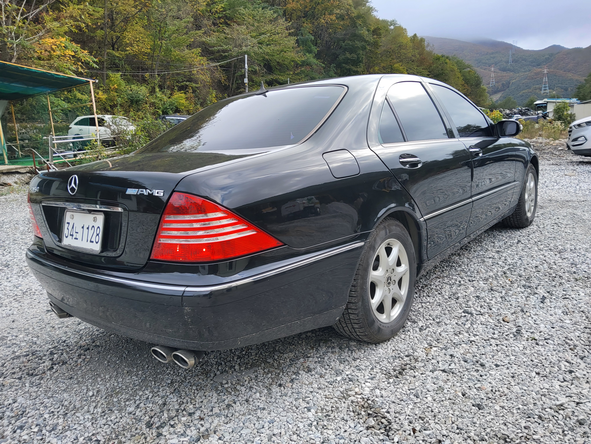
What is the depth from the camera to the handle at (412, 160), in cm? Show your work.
Edges: (399, 158), (422, 163)
Physical size across the view ≈ 12.5 cm
Size in pixels = √((422 - 399)² + (163 - 158)²) = 24 px
Focal length ≈ 440 px
Depth = focal length × physical size / size in pixels = 440 × 12.5 / 24 = 229.2 cm
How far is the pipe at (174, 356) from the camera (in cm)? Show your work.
Edges: (150, 351), (201, 358)
Physical size across the view ≈ 19.8 cm
Size in pixels = √((201 - 150)² + (358 - 351)²) = 51 px
Depth = focal length × physical size / size in pixels = 440 × 19.8 / 51 = 170.8 cm
